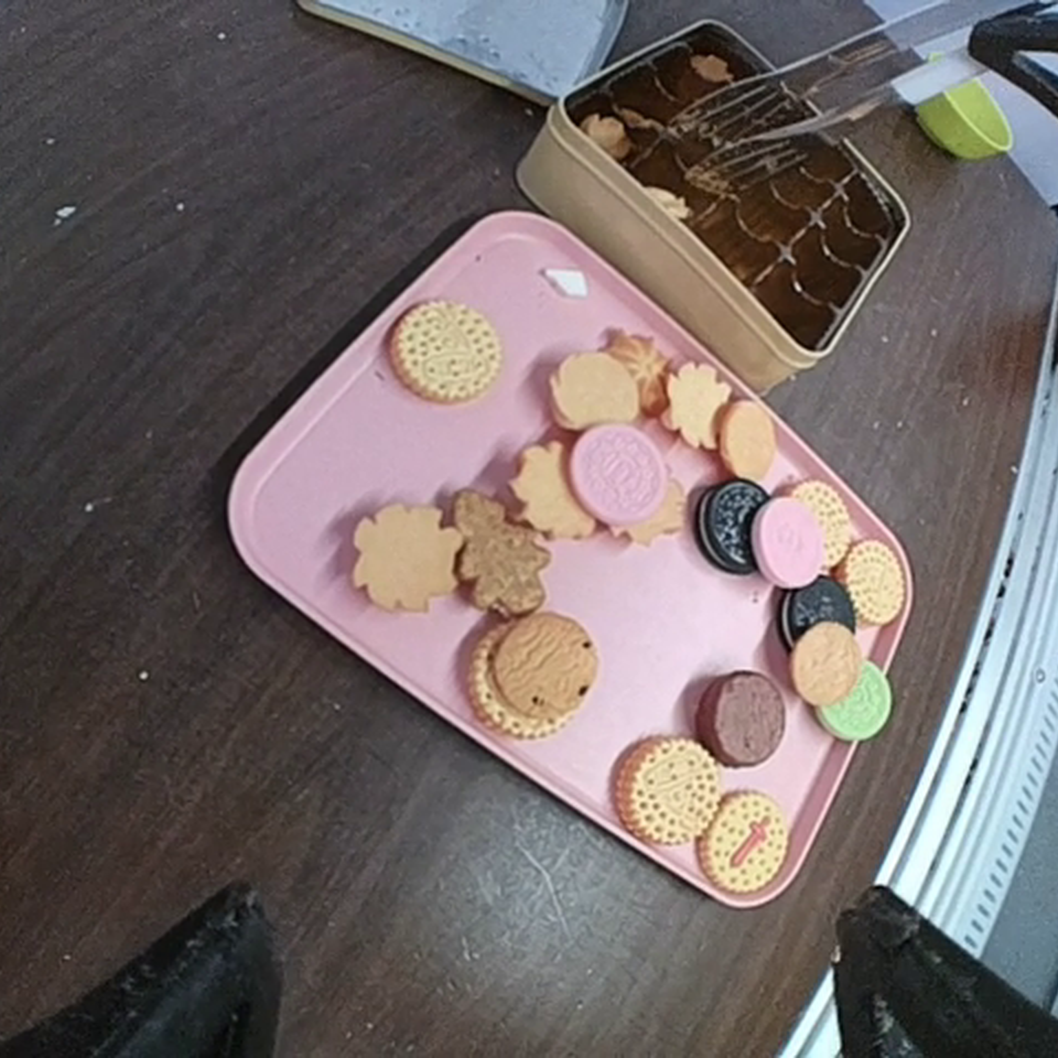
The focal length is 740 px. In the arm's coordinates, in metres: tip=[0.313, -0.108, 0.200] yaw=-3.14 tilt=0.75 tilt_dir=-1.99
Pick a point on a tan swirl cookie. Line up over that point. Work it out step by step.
Tan swirl cookie: pixel (406, 545)
Spot straight below the gripper: (378, 801)
Offset right in the image ≈ 0.005 m
Offset up in the image ≈ 0.098 m
Image right, in the arm's axes = (cos(yaw), sin(yaw)) = (cos(-3.14), sin(-3.14)) = (-1.000, -0.002)
Image up, in the arm's axes = (-sin(yaw), cos(yaw)) = (0.002, -1.000)
Move = offset right * image right + offset up * image up = 0.005 * (-1.000, -0.002) + 0.098 * (0.002, -1.000) = (-0.005, -0.098) m
Target = tip + move = (0.313, -0.108) + (-0.005, -0.098) = (0.308, -0.206) m
Distance to move = sqrt((-0.005)^2 + (-0.098)^2) = 0.098 m
Already lined up (within 0.02 m)? 0.098 >= 0.02, so no
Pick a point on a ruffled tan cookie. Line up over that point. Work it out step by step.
Ruffled tan cookie: pixel (554, 508)
Spot straight below the gripper: (378, 801)
Offset right in the image ≈ 0.064 m
Offset up in the image ≈ 0.120 m
Image right, in the arm's axes = (cos(yaw), sin(yaw)) = (cos(-3.14), sin(-3.14)) = (-1.000, -0.002)
Image up, in the arm's axes = (-sin(yaw), cos(yaw)) = (0.002, -1.000)
Move = offset right * image right + offset up * image up = 0.064 * (-1.000, -0.002) + 0.120 * (0.002, -1.000) = (-0.064, -0.120) m
Target = tip + move = (0.313, -0.108) + (-0.064, -0.120) = (0.249, -0.228) m
Distance to move = sqrt((-0.064)^2 + (-0.120)^2) = 0.136 m
Already lined up (within 0.02 m)? 0.136 >= 0.02, so no
